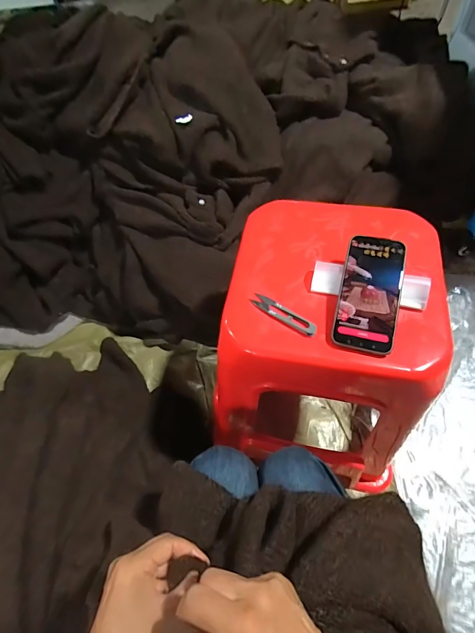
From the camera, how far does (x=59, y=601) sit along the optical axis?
1.949 ft

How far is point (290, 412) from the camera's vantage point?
0.872 m

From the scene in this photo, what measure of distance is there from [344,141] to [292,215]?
0.480 metres

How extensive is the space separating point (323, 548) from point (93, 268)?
2.964 feet

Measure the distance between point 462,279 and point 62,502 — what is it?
1.212 metres

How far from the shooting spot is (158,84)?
2.878 ft

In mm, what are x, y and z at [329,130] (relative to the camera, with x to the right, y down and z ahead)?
(242, -489, 925)

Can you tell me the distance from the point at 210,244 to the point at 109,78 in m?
0.494

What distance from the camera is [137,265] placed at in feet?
2.937

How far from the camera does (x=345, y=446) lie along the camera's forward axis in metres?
0.843

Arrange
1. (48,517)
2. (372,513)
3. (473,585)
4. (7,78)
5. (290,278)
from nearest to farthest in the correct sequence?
(372,513)
(290,278)
(48,517)
(473,585)
(7,78)

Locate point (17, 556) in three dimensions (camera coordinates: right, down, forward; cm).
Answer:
(-37.0, 40.3, 59.2)

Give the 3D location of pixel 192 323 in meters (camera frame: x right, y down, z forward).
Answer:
(-0.126, 0.021, 0.992)

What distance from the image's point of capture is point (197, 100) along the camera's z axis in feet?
2.728

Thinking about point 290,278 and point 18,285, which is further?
point 18,285

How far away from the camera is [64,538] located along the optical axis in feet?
2.058

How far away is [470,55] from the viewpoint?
1.197 metres

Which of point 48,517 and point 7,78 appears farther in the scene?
point 7,78

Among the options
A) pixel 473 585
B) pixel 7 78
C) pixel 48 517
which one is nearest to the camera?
pixel 48 517

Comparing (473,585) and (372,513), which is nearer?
(372,513)

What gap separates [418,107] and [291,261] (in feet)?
2.200

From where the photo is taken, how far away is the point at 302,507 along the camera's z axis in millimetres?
430

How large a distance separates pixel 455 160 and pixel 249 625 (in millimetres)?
1079
